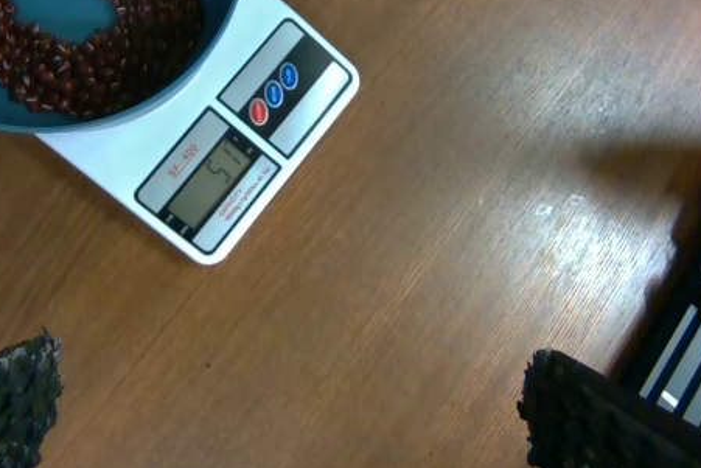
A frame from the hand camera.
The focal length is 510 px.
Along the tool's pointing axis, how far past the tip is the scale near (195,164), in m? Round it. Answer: 0.20 m.
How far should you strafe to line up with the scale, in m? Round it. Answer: Left 0.06 m.
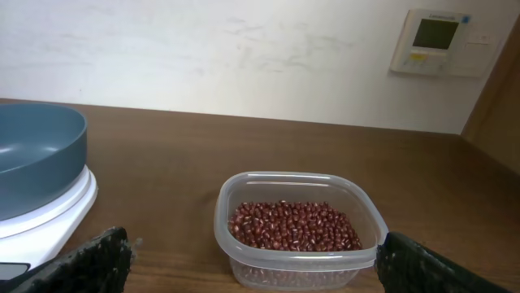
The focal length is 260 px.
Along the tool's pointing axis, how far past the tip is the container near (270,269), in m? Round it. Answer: 0.09 m.
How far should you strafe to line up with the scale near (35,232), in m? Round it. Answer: Left 0.22 m.
